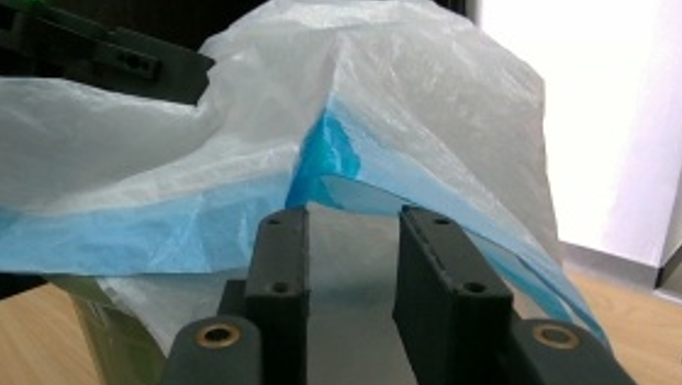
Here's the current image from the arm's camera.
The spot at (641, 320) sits 0.49 m from the camera.
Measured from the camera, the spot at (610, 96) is 1.64 m away.
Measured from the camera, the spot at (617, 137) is 1.66 m away.
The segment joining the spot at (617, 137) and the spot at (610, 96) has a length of 0.13 m.
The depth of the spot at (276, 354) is 0.07 m.
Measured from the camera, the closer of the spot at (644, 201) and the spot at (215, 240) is the spot at (215, 240).
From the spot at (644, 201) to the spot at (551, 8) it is 0.65 m.
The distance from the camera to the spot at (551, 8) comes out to 1.65 m.
